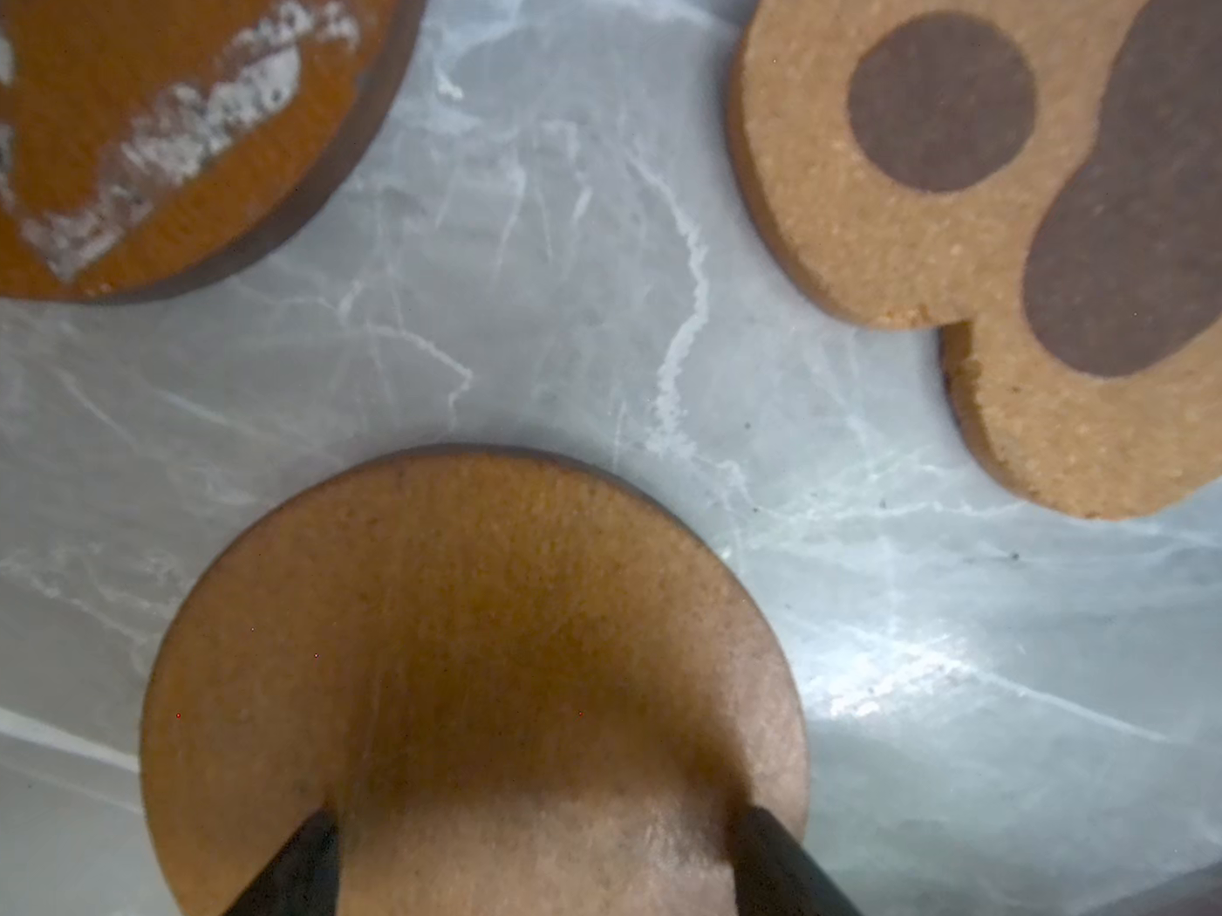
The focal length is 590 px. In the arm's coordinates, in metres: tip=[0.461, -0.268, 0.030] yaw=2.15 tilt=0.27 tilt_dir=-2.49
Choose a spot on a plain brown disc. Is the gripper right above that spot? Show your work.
Plain brown disc: pixel (474, 632)
Spot straight below the gripper: (534, 832)
Offset right in the image: about -0.009 m
Offset up in the image: about 0.033 m
Image right, in the arm's axes = (cos(yaw), sin(yaw)) = (cos(2.15), sin(2.15)) = (-0.547, 0.837)
Image up, in the arm's axes = (-sin(yaw), cos(yaw)) = (-0.837, -0.547)
Move = offset right * image right + offset up * image up = -0.009 * (-0.547, 0.837) + 0.033 * (-0.837, -0.547) = (-0.023, -0.026) m
Target = tip + move = (0.461, -0.268) + (-0.023, -0.026) = (0.438, -0.294) m
Length of the move = sqrt((-0.023)^2 + (-0.026)^2) = 0.035 m
Lined up (within 0.02 m)? 0.035 >= 0.02, so no
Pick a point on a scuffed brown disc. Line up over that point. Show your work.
Scuffed brown disc: pixel (38, 133)
Spot straight below the gripper: (534, 832)
Offset right in the image: about -0.063 m
Offset up in the image: about 0.097 m
Image right, in the arm's axes = (cos(yaw), sin(yaw)) = (cos(2.15), sin(2.15)) = (-0.547, 0.837)
Image up, in the arm's axes = (-sin(yaw), cos(yaw)) = (-0.837, -0.547)
Move = offset right * image right + offset up * image up = -0.063 * (-0.547, 0.837) + 0.097 * (-0.837, -0.547) = (-0.047, -0.106) m
Target = tip + move = (0.461, -0.268) + (-0.047, -0.106) = (0.414, -0.374) m
Length of the move = sqrt((-0.047)^2 + (-0.106)^2) = 0.116 m
Lined up already (within 0.02 m)? 0.116 >= 0.02, so no
